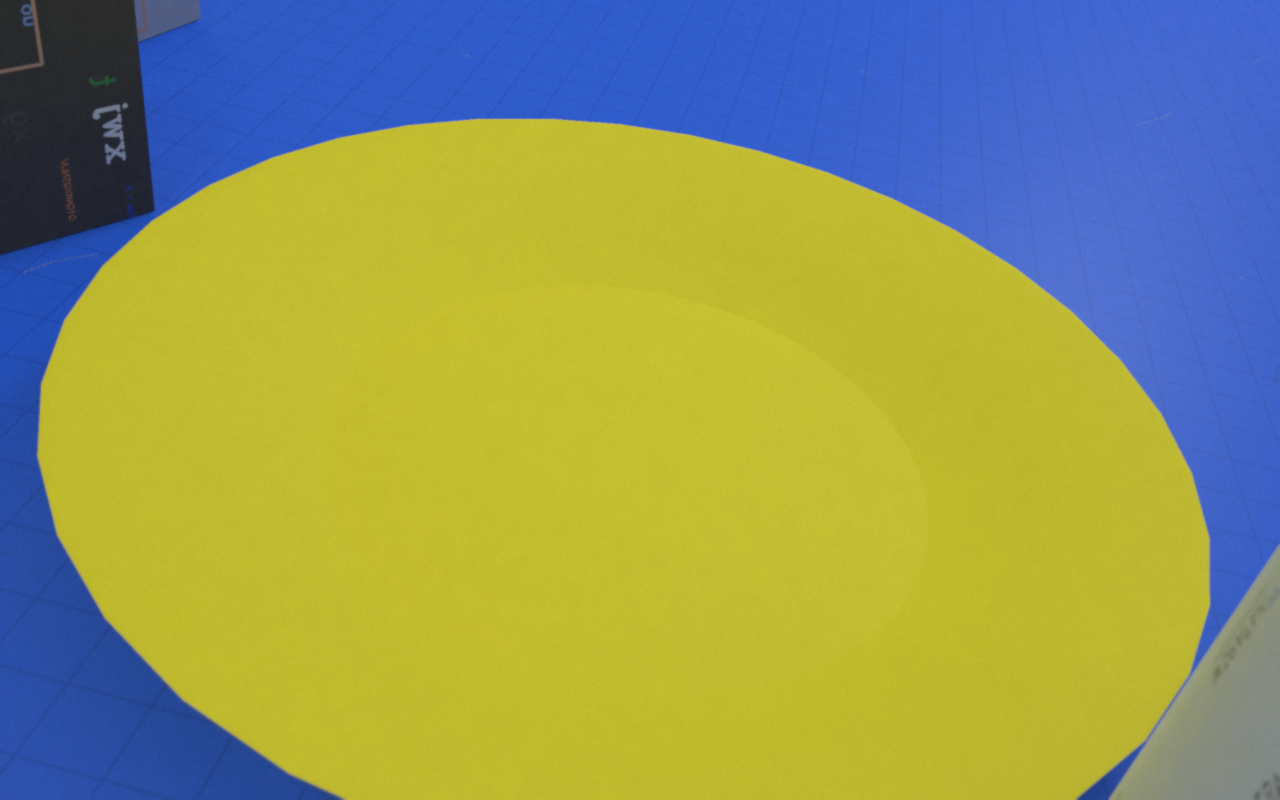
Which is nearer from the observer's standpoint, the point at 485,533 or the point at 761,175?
the point at 485,533

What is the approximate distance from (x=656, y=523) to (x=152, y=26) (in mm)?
245

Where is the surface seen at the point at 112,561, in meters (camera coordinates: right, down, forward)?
(-0.077, 0.024, 0.178)

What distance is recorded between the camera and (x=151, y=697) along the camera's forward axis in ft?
0.619

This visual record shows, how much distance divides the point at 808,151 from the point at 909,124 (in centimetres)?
5.0

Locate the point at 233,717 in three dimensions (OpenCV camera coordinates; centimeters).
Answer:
(-5.3, 4.1, 15.9)

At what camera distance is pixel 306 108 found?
0.351 metres

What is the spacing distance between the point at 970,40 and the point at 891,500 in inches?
11.81

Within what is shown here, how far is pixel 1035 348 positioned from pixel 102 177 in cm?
21.6

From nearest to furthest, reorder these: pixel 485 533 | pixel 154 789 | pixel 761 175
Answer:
pixel 154 789
pixel 485 533
pixel 761 175

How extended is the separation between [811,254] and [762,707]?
136 millimetres

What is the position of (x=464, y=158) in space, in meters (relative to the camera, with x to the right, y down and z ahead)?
(-0.043, -0.059, 0.299)

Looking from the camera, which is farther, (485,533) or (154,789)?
(485,533)

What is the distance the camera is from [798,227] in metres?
0.306

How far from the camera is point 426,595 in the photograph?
0.208m

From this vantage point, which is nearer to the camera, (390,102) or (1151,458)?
(1151,458)

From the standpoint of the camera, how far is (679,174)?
0.312m

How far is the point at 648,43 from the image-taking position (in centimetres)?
43.0

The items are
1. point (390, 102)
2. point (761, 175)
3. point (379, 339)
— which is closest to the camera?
point (379, 339)

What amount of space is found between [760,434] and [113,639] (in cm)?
13.0

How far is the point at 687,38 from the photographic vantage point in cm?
44.0

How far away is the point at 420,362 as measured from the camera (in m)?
0.259

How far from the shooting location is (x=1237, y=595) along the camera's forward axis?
0.247 m
